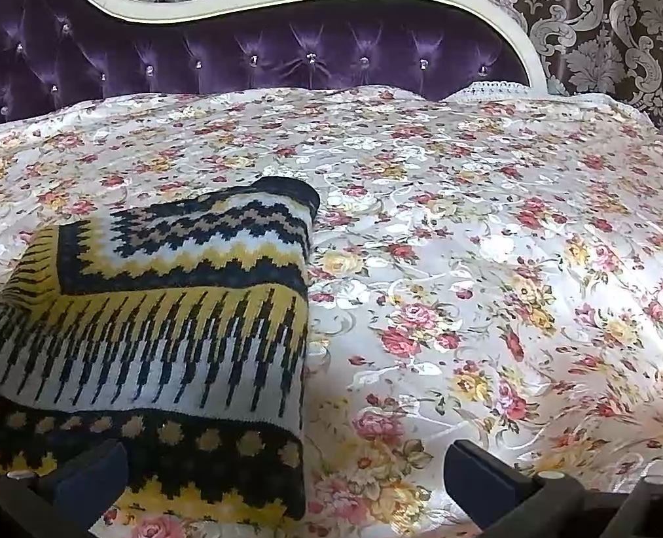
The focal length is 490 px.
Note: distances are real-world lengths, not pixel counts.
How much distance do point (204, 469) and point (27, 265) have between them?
7.91 inches

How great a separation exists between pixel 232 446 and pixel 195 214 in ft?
0.601

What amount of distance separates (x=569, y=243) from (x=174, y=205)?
32.3 centimetres

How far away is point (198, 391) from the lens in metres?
0.200

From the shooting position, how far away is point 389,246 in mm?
370

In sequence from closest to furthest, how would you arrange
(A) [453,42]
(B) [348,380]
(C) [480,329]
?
(B) [348,380] < (C) [480,329] < (A) [453,42]

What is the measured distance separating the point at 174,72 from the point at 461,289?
65.2 centimetres

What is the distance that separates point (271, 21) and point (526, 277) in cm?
58.7

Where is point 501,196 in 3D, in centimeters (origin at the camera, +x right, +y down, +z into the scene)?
(15.9, -7.1, 43.8)

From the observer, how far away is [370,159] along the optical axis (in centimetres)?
49.7

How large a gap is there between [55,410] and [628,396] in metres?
0.342

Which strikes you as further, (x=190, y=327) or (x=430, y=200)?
(x=430, y=200)

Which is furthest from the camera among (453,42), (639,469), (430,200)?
(453,42)

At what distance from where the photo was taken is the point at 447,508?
0.190m

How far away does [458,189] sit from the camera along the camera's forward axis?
0.446m

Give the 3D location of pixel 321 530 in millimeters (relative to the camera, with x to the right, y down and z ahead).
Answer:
(-3, 108, 183)

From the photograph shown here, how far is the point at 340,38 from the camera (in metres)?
0.712

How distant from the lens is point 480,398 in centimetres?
24.8

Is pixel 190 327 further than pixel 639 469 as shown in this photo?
Yes

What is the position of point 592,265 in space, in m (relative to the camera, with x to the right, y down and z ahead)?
(0.223, -0.009, 0.376)

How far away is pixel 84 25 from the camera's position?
70.5cm

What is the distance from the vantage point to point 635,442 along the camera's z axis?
0.540ft

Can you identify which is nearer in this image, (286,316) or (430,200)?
(286,316)
